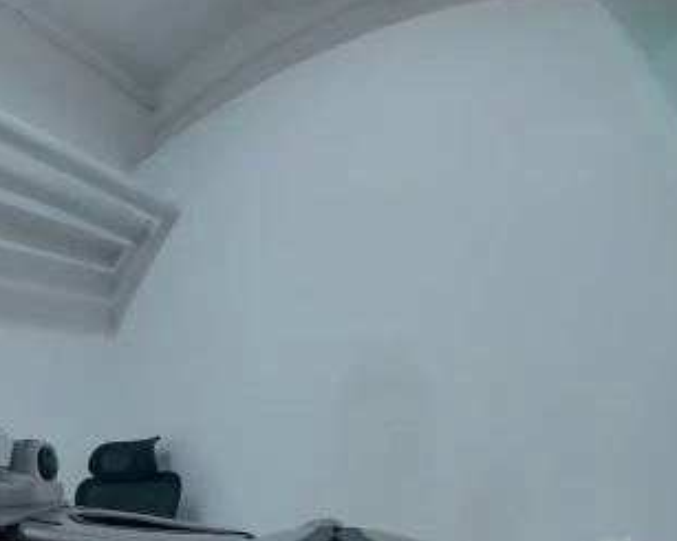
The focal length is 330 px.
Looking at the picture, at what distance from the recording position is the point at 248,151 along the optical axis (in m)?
1.385

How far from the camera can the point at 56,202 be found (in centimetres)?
119.0

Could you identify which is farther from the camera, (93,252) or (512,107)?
(93,252)

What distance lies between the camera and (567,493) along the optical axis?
0.605 meters

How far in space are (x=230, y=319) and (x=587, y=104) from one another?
4.557 ft

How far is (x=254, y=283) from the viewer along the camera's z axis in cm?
116.5

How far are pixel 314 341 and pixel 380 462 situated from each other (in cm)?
41.8

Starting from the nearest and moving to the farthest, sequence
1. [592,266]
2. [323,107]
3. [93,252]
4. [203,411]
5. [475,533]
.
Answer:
[475,533], [592,266], [203,411], [323,107], [93,252]

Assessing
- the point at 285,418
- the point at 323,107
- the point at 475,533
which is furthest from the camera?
the point at 323,107

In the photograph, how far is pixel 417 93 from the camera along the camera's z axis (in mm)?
1157

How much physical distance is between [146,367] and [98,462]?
44.3 centimetres

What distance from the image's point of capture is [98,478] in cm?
96.0

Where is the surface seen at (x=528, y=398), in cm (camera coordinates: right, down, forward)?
(49.0, 30.1, 73.1)

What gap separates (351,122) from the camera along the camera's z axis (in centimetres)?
122.1

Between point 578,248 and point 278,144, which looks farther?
point 278,144

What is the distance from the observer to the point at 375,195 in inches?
42.73

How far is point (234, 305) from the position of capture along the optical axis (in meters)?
1.171

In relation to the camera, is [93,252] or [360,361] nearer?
[360,361]

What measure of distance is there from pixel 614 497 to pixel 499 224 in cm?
80.0

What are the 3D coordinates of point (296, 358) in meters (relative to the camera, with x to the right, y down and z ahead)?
(-0.134, 0.271, 1.013)

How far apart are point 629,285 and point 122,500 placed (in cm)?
176.3

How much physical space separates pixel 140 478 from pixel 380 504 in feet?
2.885

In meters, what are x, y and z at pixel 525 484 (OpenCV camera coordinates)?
(0.491, 0.516, 0.654)
